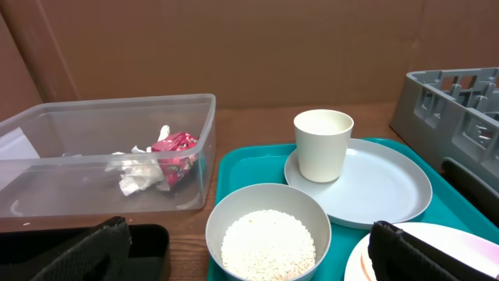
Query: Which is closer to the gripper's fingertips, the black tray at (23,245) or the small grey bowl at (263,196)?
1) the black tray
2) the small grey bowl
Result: 2
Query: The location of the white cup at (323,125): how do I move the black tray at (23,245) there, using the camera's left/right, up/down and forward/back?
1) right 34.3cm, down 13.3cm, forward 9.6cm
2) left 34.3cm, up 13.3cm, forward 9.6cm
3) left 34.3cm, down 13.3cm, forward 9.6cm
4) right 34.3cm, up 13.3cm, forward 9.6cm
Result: 4
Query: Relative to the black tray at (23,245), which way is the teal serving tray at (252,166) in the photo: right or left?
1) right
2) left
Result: 1
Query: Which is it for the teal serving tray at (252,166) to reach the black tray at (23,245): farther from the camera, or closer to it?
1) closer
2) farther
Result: 1
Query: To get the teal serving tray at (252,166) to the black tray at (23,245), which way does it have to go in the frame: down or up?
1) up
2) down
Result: 2
